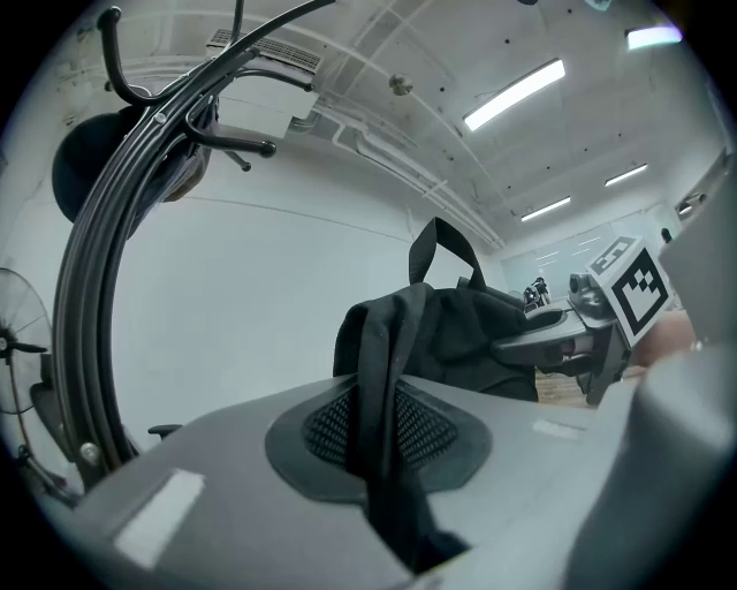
[request] When you look at this photo, can you tell me which of the two, point (x=273, y=248) or point (x=296, y=207), is positioned farther away from the camera that took it? Tell me briefly.
[reply] Point (x=296, y=207), I'd say.
[request] At what distance from the camera does point (x=236, y=196) appear? No need to be exact. Tell me briefly.
[reply] Looks like 1.0 meters.
[request] Distance from camera: which is greater, point (x=304, y=348) or point (x=410, y=175)? Tell me briefly.
[reply] That's point (x=410, y=175).
[request] 2 meters — is point (x=463, y=190) closer than that to the camera?
[reply] Nope.
[request] Determine whether point (x=503, y=267) is positioned at a distance of less than 9 meters from the camera.
[reply] Yep.
[request] I'm wondering how far point (x=236, y=196) is from point (x=296, y=207). No need to be exact. Tell me briefly.
[reply] They're about 0.5 meters apart.
